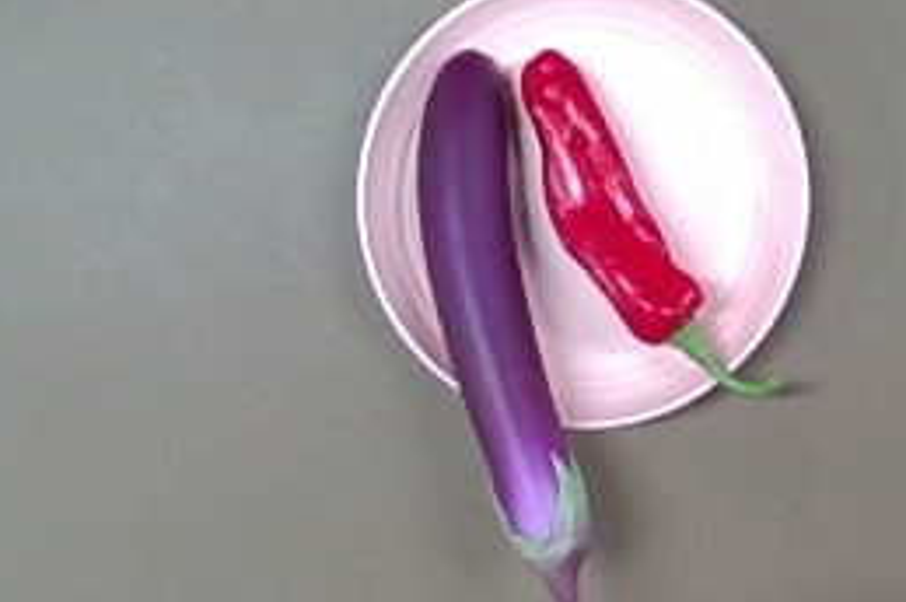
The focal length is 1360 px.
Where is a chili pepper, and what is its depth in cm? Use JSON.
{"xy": [596, 204], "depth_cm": 58.1}
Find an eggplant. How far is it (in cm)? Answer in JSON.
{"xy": [463, 166], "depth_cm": 57.0}
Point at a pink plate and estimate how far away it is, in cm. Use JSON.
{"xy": [697, 106], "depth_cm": 59.9}
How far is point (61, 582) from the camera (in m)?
0.664
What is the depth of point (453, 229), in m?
0.569
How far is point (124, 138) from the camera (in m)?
0.626
